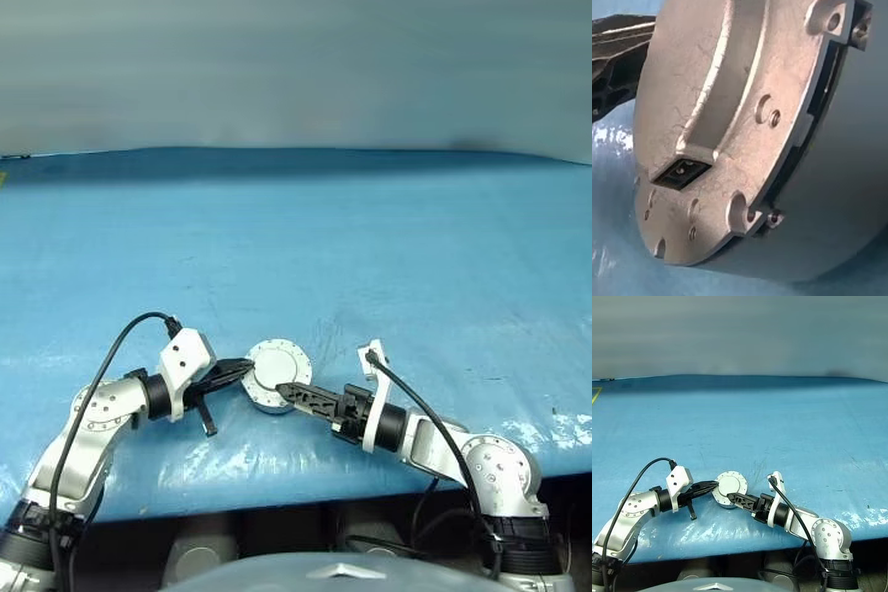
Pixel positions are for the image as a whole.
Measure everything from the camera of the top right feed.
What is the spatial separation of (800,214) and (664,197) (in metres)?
0.037

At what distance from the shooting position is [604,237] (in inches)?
9.97

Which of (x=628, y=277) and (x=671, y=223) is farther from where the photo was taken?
(x=628, y=277)

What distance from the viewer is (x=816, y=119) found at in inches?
3.10

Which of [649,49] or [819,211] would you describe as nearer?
[819,211]

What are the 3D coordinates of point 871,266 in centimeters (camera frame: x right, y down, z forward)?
(2.9, 2.7, 11.5)

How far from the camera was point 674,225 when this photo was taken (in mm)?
106

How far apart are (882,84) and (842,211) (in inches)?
0.94

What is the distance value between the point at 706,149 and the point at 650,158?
0.70 inches

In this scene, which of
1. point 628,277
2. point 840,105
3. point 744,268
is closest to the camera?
point 840,105

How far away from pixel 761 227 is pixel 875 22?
40 mm

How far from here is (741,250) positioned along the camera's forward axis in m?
0.093

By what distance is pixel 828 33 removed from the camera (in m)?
0.075

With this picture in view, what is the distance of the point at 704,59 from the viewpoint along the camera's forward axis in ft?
0.303

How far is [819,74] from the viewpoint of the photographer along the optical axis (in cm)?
7.8

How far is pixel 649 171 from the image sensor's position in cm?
10.6

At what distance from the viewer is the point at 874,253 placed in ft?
0.377

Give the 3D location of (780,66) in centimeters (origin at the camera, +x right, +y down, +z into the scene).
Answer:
(0.7, -1.4, 8.4)

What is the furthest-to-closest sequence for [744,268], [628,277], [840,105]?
[628,277], [744,268], [840,105]

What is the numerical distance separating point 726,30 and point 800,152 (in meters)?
0.026

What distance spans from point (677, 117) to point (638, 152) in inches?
0.89

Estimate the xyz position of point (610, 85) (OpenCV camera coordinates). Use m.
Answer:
(-0.039, -0.019, 0.140)

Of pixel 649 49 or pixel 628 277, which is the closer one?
pixel 649 49
